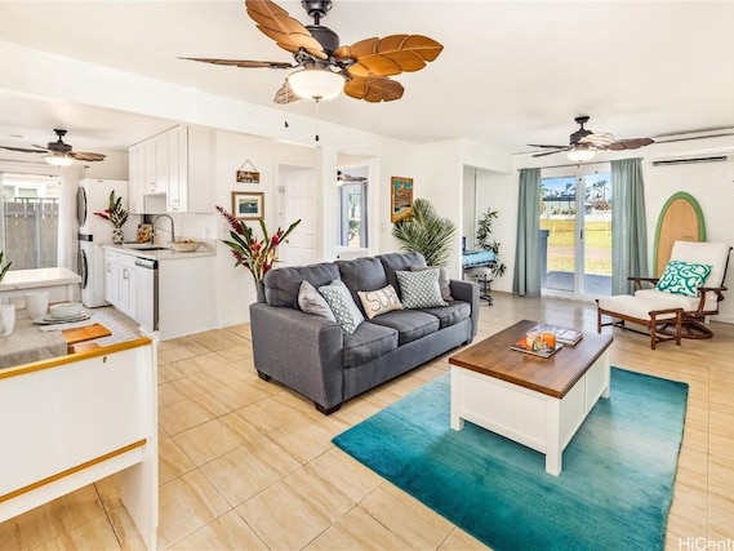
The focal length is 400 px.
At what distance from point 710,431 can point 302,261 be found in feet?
17.0

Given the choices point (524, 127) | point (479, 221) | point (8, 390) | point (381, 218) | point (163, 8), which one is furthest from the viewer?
point (479, 221)

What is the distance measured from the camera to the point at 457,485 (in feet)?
6.59

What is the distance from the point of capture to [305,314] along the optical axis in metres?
2.94

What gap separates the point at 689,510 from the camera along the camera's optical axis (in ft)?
6.01

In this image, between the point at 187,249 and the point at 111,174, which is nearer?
the point at 187,249

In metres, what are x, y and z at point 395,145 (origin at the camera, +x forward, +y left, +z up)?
(6.07, -0.44, 2.00)

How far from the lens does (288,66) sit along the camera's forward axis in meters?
2.20

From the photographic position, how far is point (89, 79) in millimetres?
3164

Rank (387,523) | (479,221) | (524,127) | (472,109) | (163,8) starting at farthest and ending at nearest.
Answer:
(479,221)
(524,127)
(472,109)
(163,8)
(387,523)

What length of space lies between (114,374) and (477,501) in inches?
66.8

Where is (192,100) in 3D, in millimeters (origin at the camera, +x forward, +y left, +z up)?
(3730, 1630, 1645)

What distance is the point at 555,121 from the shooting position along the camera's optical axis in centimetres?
479

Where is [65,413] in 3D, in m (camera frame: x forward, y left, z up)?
(1.41, 1.07, -0.49)

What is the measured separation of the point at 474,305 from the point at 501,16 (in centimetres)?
264

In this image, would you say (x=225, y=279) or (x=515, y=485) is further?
(x=225, y=279)

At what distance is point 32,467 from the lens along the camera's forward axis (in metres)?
1.36

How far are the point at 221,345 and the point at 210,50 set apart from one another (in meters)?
2.78

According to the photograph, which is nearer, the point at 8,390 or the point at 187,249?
the point at 8,390

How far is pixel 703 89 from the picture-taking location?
3.63 m

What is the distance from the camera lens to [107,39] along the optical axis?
9.03 ft

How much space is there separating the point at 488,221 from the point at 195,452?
6506mm

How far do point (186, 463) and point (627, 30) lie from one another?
148 inches
